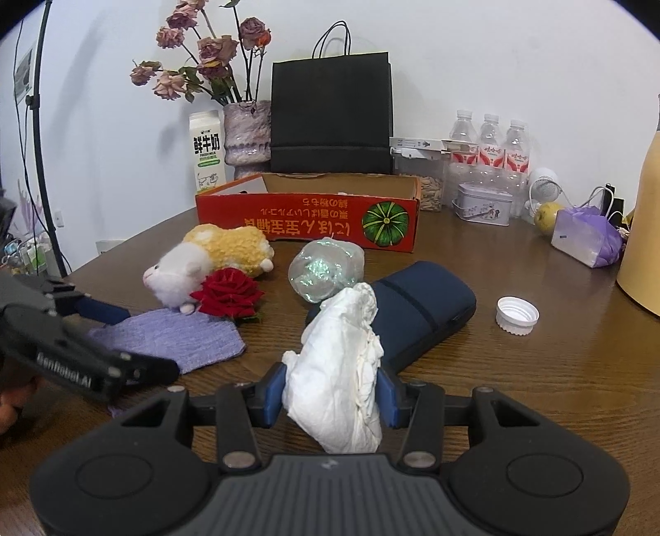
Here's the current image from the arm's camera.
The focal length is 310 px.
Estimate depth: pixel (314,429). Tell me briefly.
It's roughly 4.3 inches from the lens.
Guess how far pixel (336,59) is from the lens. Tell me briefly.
I'd say 18.5 inches.
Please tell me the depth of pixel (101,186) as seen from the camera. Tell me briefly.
The camera is 35.9 inches from pixel (101,186).
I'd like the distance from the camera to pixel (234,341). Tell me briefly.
I'd estimate 8.7 inches.
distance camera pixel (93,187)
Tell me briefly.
I'd say 36.5 inches.
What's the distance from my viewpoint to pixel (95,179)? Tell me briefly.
About 35.6 inches.
